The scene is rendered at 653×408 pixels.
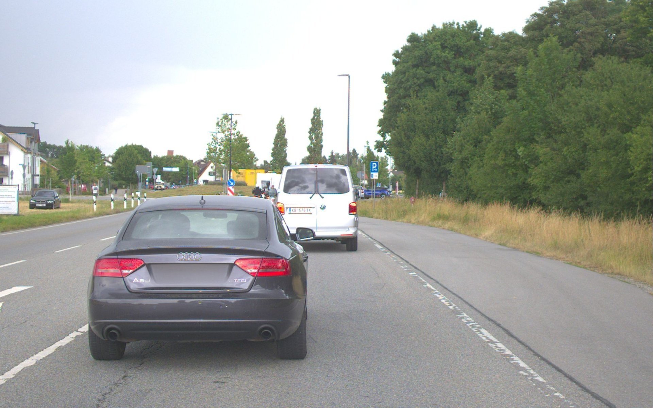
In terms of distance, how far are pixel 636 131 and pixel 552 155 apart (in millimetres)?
5928

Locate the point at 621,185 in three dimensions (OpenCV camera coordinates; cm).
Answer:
(970, -48, 3808)

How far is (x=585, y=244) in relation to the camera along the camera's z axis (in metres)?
27.2

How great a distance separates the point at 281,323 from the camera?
9.01 m

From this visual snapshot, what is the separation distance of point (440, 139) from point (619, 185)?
92.0 feet

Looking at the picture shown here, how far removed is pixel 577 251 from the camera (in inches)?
1089

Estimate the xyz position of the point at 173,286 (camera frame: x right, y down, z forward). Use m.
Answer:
(-1.16, 0.65, 8.91)

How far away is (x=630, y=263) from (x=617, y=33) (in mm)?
46603

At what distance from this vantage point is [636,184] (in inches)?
1472

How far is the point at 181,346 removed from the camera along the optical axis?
884cm

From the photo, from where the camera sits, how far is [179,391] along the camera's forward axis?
8.54 m

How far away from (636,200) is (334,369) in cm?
2950

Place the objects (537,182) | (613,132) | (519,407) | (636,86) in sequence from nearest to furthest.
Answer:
(519,407), (636,86), (613,132), (537,182)

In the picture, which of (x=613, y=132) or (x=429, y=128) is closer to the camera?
(x=613, y=132)

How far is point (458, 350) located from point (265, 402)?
10.2 feet

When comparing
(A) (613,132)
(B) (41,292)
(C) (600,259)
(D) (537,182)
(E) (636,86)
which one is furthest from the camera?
(D) (537,182)

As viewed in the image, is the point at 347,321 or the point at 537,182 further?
the point at 537,182

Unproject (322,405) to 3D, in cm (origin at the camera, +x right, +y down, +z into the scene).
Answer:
(-1, 141, 806)

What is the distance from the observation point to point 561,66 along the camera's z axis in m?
48.0

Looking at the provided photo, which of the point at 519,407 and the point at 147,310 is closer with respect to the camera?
the point at 519,407

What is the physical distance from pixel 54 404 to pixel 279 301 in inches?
71.9

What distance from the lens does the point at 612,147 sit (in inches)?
1527

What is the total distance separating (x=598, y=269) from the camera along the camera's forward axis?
23.4 metres
